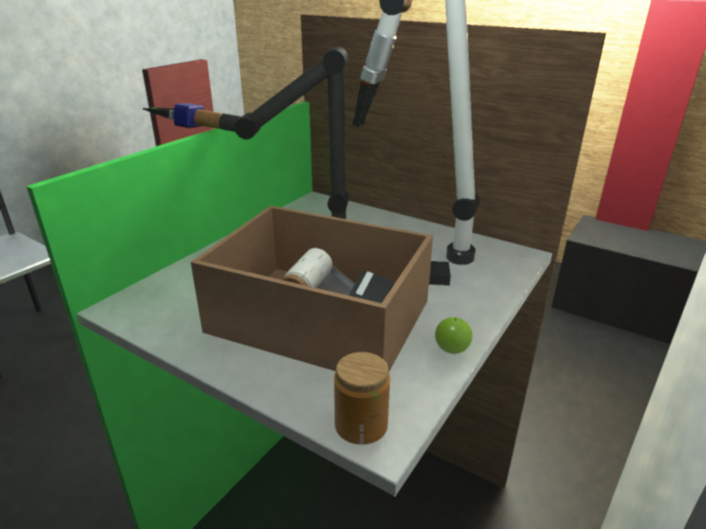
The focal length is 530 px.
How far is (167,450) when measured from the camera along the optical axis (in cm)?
153.6

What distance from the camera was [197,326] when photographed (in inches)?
44.23

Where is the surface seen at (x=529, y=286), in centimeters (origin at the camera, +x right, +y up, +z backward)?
(42.4, -5.2, -127.1)

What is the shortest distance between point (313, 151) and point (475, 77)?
1.938 feet

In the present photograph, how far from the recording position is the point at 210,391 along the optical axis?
0.976 meters

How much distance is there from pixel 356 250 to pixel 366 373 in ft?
1.467

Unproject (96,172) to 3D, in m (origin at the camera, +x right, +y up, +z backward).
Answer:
(-0.539, 0.194, -1.112)

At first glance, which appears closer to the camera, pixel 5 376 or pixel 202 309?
pixel 202 309

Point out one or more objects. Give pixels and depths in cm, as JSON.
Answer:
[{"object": "jar", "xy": [310, 269], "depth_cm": 109.5}]

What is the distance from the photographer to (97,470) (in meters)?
1.940

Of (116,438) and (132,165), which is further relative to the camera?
(116,438)

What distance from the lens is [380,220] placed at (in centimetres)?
159.1

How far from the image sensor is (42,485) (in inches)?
74.16

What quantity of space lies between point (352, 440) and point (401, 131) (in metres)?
0.952

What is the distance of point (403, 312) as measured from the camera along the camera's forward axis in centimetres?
101.5

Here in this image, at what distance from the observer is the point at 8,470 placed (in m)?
1.939

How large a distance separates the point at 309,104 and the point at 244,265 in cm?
69.5

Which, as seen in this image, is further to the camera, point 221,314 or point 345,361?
point 221,314
